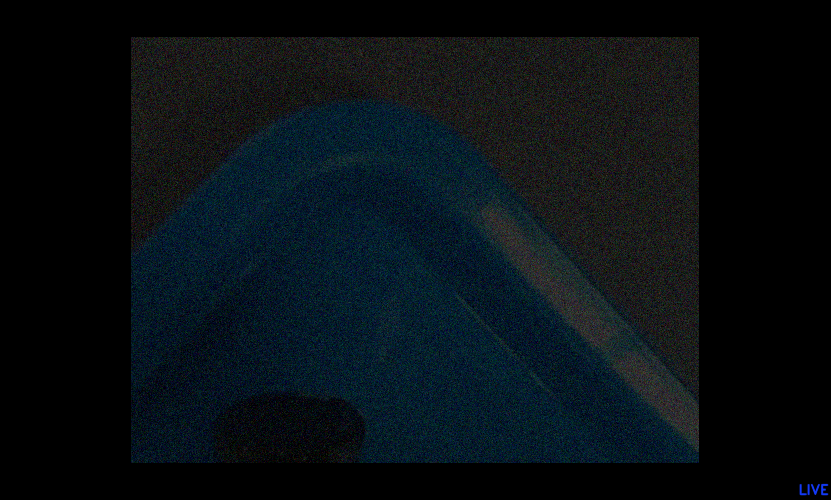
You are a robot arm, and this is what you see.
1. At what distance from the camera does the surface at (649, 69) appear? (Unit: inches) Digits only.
7.8
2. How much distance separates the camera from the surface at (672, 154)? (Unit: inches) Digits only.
8.0
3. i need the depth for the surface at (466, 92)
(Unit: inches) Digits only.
7.5
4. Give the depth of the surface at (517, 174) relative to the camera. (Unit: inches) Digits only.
7.7
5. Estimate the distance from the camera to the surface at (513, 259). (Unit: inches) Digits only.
6.6
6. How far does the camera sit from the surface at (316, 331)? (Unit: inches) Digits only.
7.6
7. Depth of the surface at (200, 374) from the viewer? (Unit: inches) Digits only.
7.4
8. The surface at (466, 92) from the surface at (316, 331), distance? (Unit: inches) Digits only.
2.8
